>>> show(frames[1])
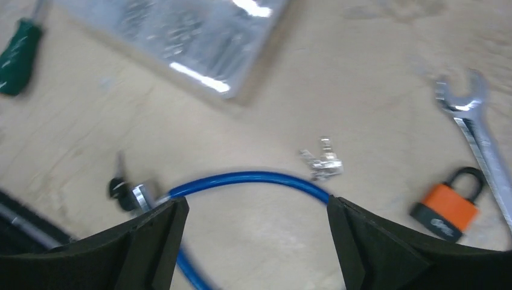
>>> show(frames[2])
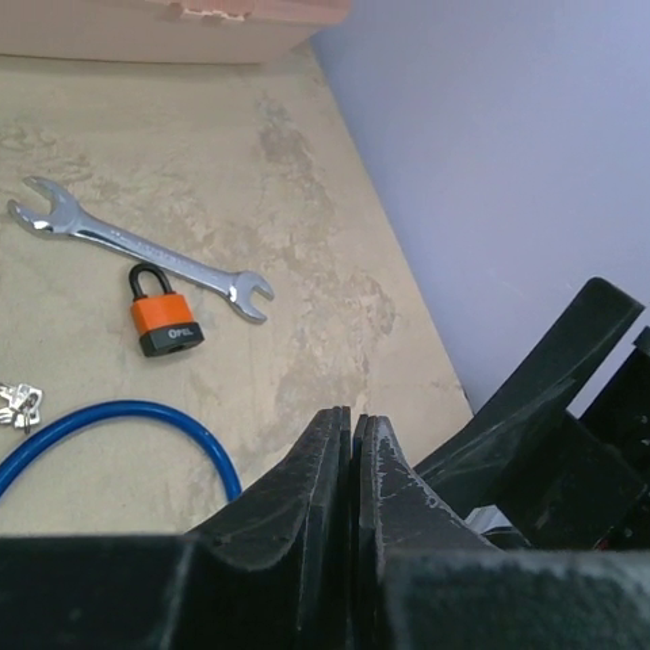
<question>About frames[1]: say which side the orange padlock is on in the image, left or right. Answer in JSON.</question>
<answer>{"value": "right"}</answer>
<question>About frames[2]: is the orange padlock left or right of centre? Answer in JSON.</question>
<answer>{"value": "left"}</answer>
